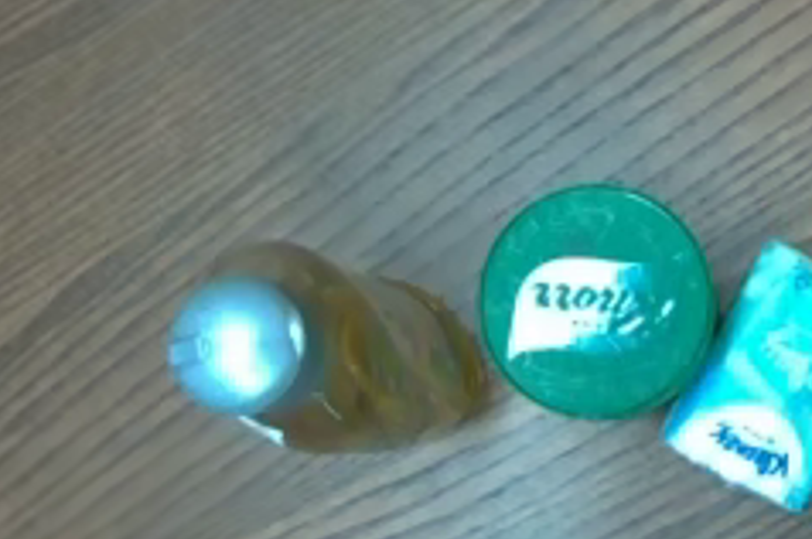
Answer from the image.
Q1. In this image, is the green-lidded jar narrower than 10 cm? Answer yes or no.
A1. Yes

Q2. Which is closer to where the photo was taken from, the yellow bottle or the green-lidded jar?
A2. yellow bottle

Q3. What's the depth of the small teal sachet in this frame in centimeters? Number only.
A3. 34.6

